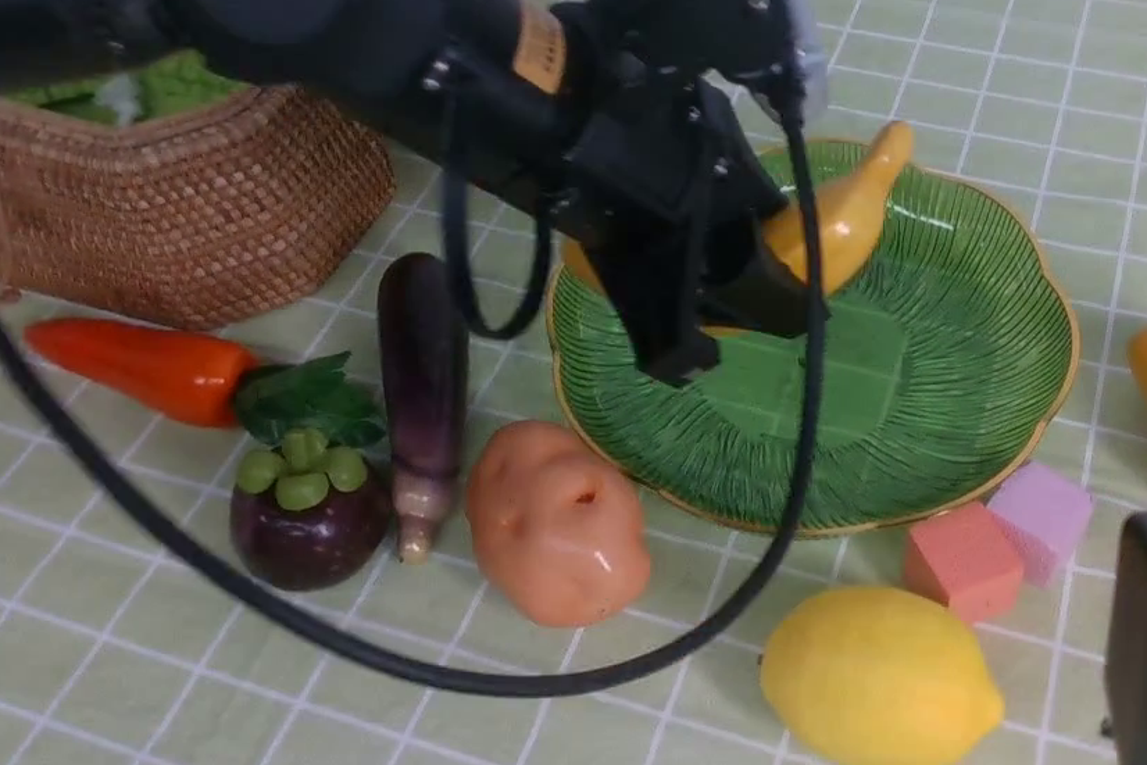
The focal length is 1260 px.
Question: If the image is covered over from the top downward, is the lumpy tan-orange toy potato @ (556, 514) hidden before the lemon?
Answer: yes

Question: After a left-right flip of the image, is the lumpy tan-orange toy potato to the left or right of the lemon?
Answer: right

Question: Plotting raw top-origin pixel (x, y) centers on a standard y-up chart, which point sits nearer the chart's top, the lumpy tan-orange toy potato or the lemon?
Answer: the lemon

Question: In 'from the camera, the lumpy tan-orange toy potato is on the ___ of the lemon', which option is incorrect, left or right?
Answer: right

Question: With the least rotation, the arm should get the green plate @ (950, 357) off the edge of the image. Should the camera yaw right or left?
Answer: left

